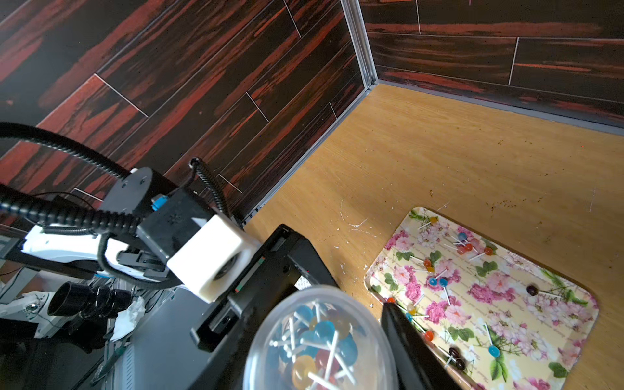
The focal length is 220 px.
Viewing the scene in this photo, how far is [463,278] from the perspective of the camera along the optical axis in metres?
0.403

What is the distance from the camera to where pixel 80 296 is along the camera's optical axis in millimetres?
710

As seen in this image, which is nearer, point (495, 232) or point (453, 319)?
point (453, 319)

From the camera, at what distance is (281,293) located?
168 mm

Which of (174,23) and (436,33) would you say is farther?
(436,33)

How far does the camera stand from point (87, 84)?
1.480 ft

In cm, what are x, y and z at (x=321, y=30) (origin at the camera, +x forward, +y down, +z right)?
(68.3, -47.6, 1.6)

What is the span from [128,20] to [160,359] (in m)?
0.794

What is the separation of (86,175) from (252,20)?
0.538 metres

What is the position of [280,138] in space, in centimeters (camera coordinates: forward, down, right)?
(77.3, -18.1, -12.5)

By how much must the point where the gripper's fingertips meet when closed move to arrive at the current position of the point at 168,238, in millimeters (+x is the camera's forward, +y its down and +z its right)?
(7, -31, -70)

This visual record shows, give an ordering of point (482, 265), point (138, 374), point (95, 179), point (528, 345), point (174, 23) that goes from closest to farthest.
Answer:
1. point (528, 345)
2. point (482, 265)
3. point (174, 23)
4. point (95, 179)
5. point (138, 374)

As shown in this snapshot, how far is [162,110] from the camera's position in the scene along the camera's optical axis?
1.777ft

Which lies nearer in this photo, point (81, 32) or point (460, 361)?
point (460, 361)

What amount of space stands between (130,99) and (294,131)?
45.8 cm

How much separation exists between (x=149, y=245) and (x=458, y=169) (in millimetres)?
586

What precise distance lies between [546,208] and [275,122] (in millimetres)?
699

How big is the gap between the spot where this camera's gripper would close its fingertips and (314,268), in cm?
6.7

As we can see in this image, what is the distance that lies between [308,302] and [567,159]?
1.987 feet

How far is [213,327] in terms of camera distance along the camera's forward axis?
154 mm

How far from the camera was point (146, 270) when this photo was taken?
0.229m

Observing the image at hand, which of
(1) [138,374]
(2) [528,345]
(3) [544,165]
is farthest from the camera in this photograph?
(1) [138,374]

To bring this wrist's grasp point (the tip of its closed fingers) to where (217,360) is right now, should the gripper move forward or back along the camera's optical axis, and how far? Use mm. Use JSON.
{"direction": "back", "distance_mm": 30}

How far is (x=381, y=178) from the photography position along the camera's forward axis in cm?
59.7

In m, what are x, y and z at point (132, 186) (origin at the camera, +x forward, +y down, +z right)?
(0.186, -0.005, -0.157)

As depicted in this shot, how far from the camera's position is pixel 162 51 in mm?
494

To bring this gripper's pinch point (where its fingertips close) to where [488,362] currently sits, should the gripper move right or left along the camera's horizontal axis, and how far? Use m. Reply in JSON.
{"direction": "right", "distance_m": 0.266}
